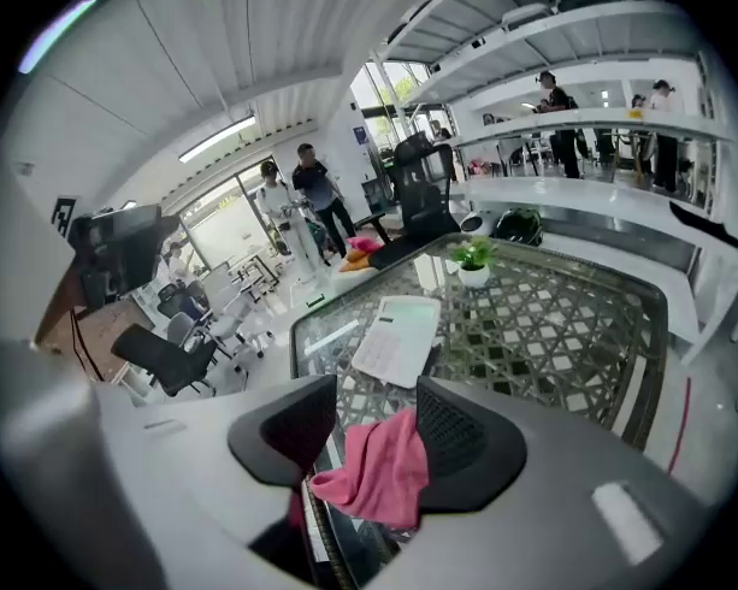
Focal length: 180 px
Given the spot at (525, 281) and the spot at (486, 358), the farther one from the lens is the spot at (525, 281).
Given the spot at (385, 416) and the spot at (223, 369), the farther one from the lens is the spot at (223, 369).
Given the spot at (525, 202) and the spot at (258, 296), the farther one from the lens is the spot at (258, 296).
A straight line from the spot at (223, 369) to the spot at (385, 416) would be 2322 mm long.
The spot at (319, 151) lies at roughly 3316 mm from the camera.
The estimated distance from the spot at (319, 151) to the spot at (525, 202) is 4246 mm.
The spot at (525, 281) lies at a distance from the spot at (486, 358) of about 206 mm.
